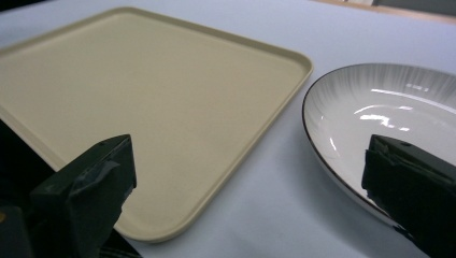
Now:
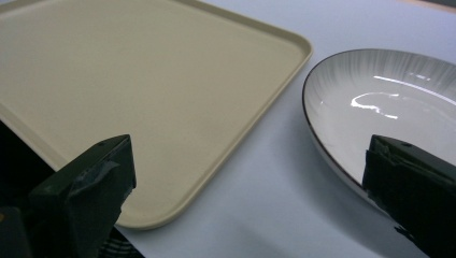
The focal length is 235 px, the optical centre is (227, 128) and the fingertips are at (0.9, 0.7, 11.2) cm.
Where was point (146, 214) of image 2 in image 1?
[156, 228]
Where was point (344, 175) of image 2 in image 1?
[345, 187]
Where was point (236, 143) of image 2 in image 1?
[240, 158]
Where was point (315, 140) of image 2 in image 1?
[315, 153]
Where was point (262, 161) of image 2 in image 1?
[266, 175]
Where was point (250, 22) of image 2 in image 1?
[252, 42]
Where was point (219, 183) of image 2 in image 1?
[225, 197]
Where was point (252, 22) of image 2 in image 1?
[254, 42]
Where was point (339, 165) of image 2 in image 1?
[339, 177]
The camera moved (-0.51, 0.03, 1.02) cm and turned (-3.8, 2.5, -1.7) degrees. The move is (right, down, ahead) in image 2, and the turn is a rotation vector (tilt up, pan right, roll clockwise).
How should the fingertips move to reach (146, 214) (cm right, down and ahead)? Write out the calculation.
Match in image 1: (156, 228)
Lens distortion: small
With the camera's turn undone = (156, 228) rotated by (3.8, -2.5, 1.7) degrees = (144, 209)
Disparity in y = 209 - 214 = -5 px, too small to triangulate
Estimated depth ~ 15.0 cm
Right of the camera = (x - centre x) * depth / focal length = (146 - 227) * 15.0 / 235 = -5.2 cm
Down from the camera = (y - centre y) * depth / focal length = (214 - 128) * 15.0 / 235 = 5.5 cm
Offset = (right, down, depth) - fingertips = (-5.2, 5.5, 15.0) - (0.9, 0.7, 11.2) = (-6.1, 4.8, 3.8) cm
Between the fingers? no
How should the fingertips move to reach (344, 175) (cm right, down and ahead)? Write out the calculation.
Match in image 1: (345, 187)
Lens distortion: small
With the camera's turn undone = (345, 187) rotated by (3.8, -2.5, 1.7) degrees = (329, 173)
Disparity in x = 329 - 344 = -15 px
Pixels from centre = 329 - 227 = 102 px
Depth = (focal length * move right - pixels from centre * move ahead) / disparity = (235 * (-0.51) - 102 * 1.02) / (-15) = (-119.85 - 104.04) / (-15) = -223.89 / (-15) = 14.9 cm
Right of the camera = (x - centre x) * depth / focal length = (344 - 227) * 14.9 / 235 = 7.4 cm
Down from the camera = (y - centre y) * depth / focal length = (175 - 128) * 14.9 / 235 = 3.0 cm
Offset = (right, down, depth) - fingertips = (7.4, 3.0, 14.9) - (0.9, 0.7, 11.2) = (6.5, 2.3, 3.7) cm
Between the fingers? no
